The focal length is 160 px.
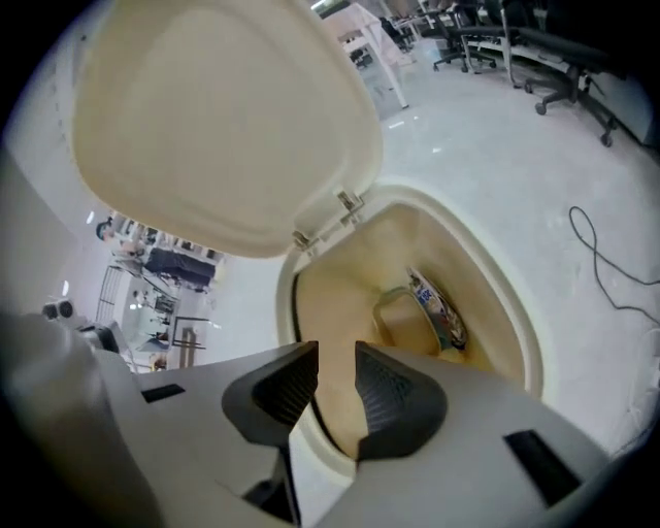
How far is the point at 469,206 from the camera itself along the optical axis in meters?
0.379

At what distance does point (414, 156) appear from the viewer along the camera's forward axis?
0.566m

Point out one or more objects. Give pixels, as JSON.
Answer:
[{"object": "container", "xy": [425, 308]}]

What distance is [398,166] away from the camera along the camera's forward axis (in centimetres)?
60.0
